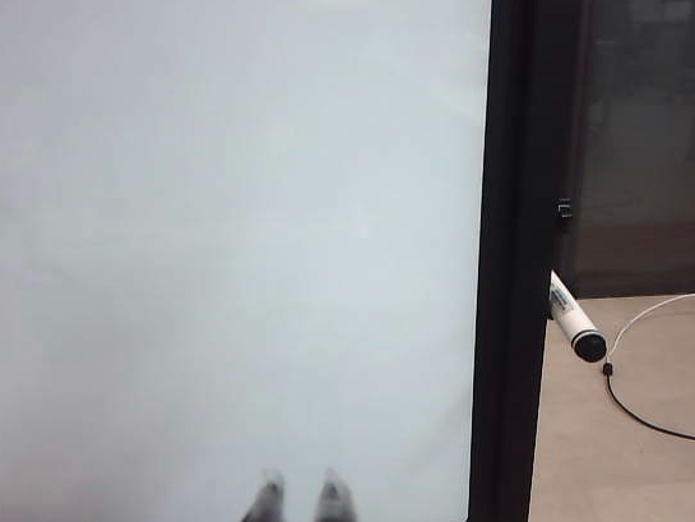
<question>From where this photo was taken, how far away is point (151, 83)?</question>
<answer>0.29 m</answer>
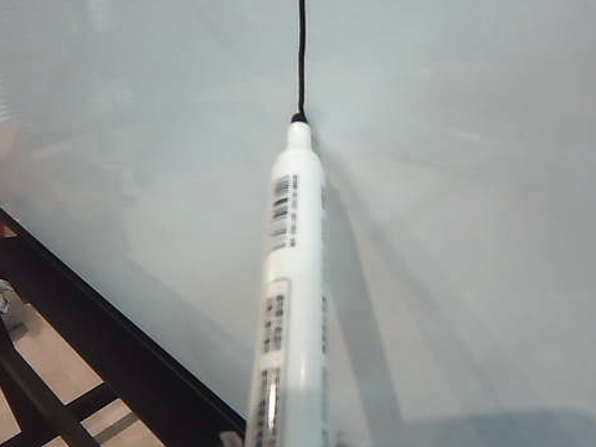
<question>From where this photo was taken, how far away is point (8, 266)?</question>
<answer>0.47 m</answer>
